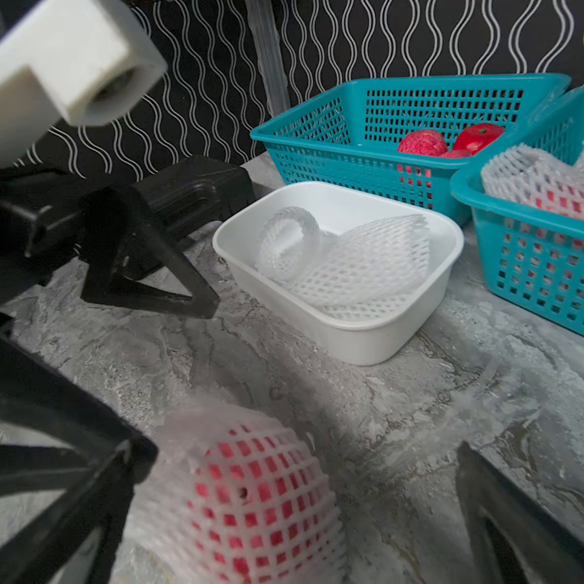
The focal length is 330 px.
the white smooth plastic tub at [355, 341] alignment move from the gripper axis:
4.2 cm right, 5.8 cm down
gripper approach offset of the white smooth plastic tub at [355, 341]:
14.2 cm
